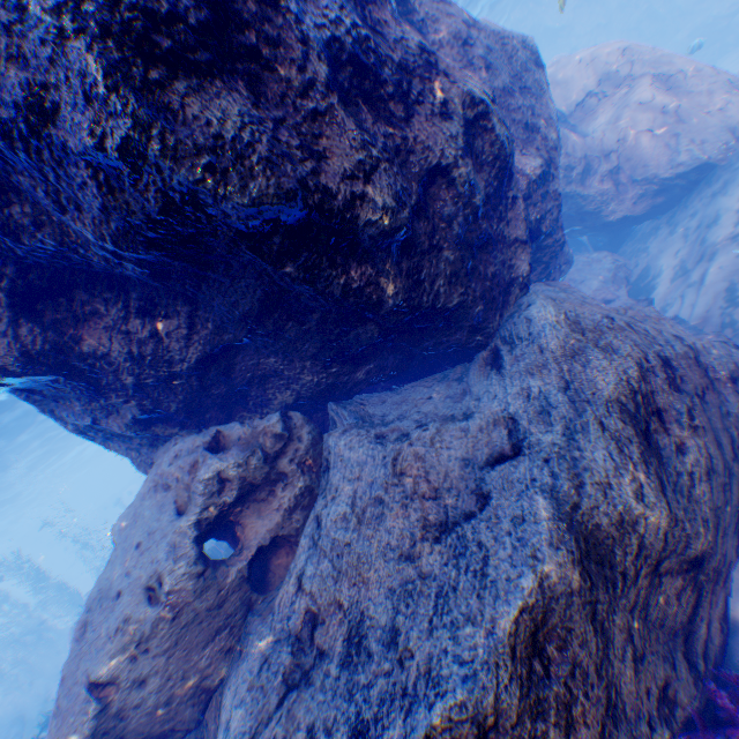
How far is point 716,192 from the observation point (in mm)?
8344

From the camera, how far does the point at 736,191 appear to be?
25.4 feet

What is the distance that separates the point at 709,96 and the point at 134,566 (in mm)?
15456

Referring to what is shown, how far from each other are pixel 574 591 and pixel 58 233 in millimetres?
4658

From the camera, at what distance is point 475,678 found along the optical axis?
231cm

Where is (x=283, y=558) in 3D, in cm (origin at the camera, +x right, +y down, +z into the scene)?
(-107, 235, 460)

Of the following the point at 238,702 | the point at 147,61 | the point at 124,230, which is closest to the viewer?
the point at 147,61

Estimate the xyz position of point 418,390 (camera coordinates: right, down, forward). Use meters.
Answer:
(0.78, 0.34, 5.88)

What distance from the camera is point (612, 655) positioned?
2676 mm

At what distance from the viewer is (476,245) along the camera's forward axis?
422cm

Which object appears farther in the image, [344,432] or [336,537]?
[344,432]

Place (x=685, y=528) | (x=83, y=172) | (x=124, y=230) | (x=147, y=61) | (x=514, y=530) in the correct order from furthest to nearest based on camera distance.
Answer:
(x=685, y=528) → (x=514, y=530) → (x=124, y=230) → (x=83, y=172) → (x=147, y=61)

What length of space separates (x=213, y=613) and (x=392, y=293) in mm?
3918

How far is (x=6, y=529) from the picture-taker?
5016 centimetres

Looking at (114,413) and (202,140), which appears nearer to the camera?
(202,140)

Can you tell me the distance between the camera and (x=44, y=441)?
96.3 ft

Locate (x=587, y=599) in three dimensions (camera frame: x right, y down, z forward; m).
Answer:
(1.57, 1.66, 2.67)

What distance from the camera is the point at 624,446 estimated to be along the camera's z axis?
3.24 m

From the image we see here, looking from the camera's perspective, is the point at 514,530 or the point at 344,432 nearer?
the point at 514,530

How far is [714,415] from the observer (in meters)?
4.16

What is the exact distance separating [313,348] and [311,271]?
1.45m

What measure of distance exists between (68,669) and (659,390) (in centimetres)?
695

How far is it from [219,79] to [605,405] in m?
4.01
